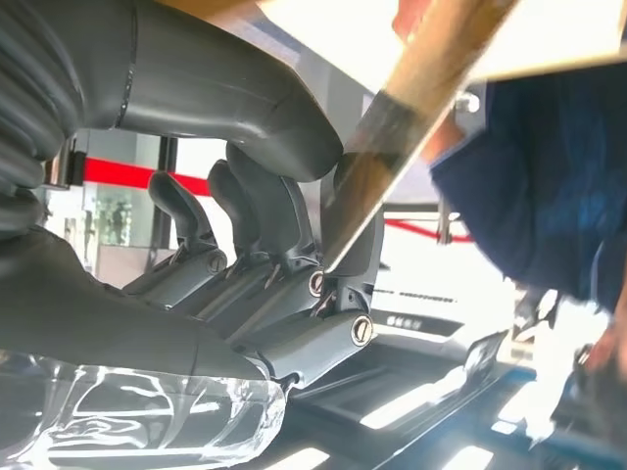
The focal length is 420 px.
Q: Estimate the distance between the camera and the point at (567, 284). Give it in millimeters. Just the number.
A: 560
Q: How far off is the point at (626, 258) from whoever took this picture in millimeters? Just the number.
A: 527
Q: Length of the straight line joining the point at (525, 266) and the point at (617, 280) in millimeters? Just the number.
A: 111
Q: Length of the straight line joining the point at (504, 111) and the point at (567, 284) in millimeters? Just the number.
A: 267
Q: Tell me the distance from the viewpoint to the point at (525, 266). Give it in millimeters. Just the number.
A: 565
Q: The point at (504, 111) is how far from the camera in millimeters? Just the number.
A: 617
